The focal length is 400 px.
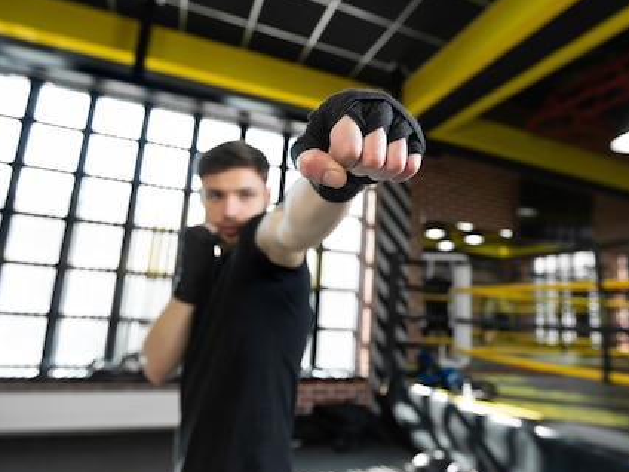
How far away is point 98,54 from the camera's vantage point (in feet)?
12.3

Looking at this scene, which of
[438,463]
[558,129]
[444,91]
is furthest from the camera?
[558,129]

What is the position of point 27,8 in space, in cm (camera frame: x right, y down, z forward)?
(-245, -196, 364)

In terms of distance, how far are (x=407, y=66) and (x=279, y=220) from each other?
2.98ft

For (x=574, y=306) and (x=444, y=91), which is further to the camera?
(x=574, y=306)

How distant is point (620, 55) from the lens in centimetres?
371

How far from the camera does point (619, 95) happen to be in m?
4.07

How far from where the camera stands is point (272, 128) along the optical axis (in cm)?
65

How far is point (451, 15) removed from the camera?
255 cm

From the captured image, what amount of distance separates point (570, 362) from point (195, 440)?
17.8 ft

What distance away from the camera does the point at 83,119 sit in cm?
75

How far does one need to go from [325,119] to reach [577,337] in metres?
8.84

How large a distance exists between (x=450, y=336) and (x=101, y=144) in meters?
4.27

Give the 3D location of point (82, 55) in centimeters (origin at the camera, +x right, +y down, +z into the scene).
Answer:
(-207, -163, 378)

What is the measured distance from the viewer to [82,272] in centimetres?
392

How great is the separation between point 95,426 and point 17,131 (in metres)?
2.74

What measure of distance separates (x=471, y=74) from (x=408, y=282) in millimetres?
2417

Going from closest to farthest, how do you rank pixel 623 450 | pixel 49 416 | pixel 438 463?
1. pixel 623 450
2. pixel 438 463
3. pixel 49 416

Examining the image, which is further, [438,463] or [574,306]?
[574,306]

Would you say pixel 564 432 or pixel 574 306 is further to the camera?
pixel 574 306

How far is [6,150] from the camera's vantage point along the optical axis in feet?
13.3

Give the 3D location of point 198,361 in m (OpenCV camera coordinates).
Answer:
(-0.26, 0.29, 0.95)

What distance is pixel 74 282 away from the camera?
141 inches
